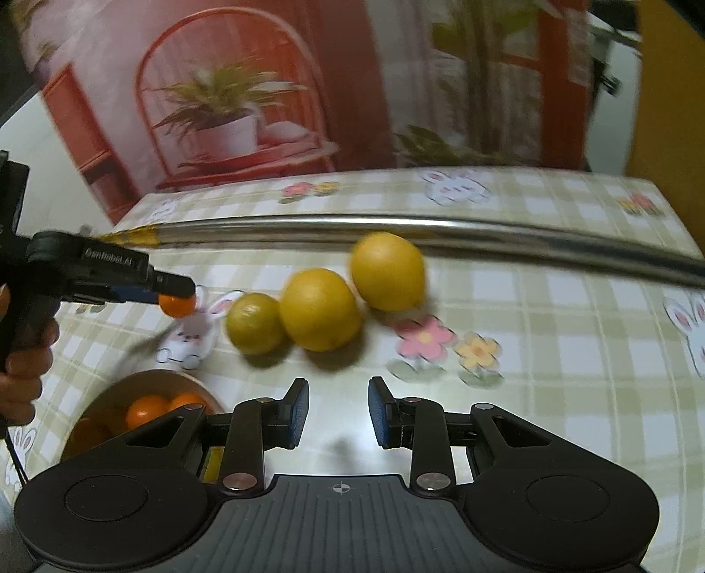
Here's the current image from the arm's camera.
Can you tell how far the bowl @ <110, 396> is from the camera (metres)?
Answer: Roughly 0.248 metres
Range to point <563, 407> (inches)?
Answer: Roughly 7.0 inches
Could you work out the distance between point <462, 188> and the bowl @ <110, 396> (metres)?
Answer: Roughly 0.458 metres
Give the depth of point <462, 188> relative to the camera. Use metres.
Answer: Roughly 0.377 metres
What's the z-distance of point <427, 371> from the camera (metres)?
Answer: Roughly 0.232 metres
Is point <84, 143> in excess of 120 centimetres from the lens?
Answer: No
